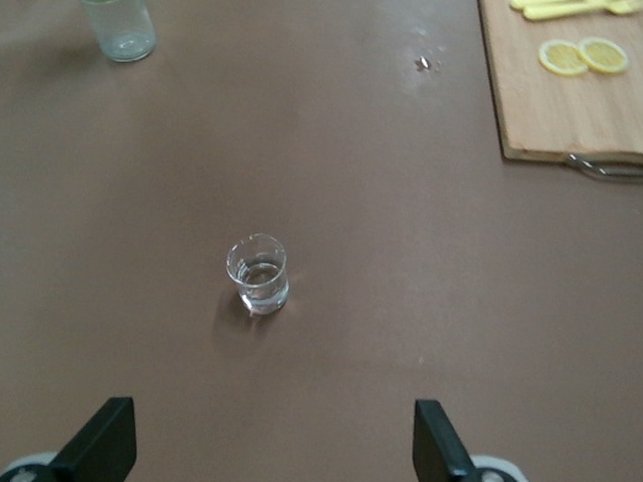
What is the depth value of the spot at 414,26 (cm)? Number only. 63.1
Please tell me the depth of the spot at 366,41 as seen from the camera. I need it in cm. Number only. 61.6
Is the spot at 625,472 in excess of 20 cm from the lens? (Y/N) Y.
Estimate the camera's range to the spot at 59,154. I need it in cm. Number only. 52.3
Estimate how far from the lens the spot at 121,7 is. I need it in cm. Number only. 55.0
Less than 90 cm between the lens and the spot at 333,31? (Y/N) Y.
